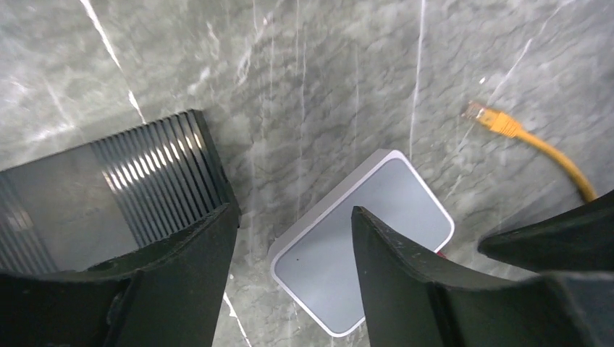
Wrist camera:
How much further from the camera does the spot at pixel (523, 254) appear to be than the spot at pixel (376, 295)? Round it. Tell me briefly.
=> Estimated 12 centimetres.
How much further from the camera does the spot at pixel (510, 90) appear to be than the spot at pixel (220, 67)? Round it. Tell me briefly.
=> Estimated 4 centimetres.
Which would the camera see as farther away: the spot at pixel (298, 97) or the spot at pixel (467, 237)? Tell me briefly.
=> It would be the spot at pixel (467, 237).
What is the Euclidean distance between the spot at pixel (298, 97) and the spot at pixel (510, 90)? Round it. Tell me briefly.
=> approx 15 centimetres
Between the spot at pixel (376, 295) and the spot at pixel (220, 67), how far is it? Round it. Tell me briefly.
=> Best guess: 15 centimetres.
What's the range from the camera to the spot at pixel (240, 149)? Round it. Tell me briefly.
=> 18 centimetres.
